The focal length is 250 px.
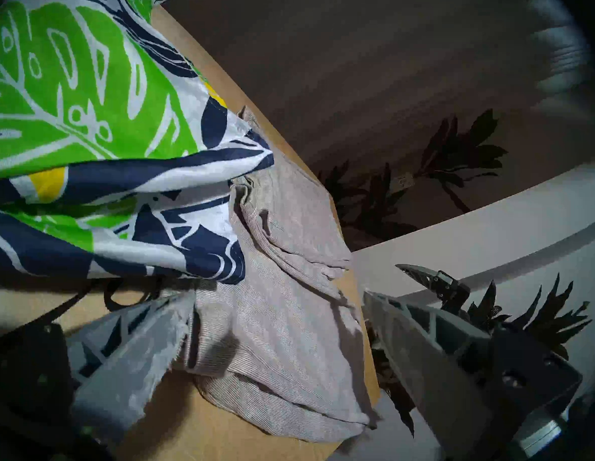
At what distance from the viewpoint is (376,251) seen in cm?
92.1

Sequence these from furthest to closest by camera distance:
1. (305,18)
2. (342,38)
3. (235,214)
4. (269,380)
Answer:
(342,38)
(305,18)
(235,214)
(269,380)

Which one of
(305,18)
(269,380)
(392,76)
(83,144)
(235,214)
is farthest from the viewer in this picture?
(392,76)

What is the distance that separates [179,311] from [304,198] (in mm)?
426

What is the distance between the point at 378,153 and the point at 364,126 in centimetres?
24.4

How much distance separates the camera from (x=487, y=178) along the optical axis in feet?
3.796

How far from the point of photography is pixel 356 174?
1.483 m

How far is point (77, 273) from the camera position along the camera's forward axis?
0.267ft

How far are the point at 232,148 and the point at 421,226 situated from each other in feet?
4.284

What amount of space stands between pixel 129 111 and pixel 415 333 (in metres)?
0.149

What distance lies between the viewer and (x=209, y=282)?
18.4cm

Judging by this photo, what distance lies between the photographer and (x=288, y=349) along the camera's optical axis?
10.46 inches

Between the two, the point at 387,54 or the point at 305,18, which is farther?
the point at 387,54

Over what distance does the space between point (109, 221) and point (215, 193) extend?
79mm

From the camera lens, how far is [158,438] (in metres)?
0.126

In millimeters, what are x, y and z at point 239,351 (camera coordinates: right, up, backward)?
(-41, -86, -167)

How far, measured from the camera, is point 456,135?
1195mm

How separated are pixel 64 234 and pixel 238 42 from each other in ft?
3.189

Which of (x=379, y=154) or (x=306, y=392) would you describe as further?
(x=379, y=154)

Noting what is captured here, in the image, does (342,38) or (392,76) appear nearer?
(342,38)

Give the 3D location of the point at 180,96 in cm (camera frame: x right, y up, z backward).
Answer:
(-7.1, 8.2, -13.6)

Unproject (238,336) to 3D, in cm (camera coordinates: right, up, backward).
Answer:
(-4.2, -7.7, -17.3)

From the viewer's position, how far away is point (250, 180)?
325mm
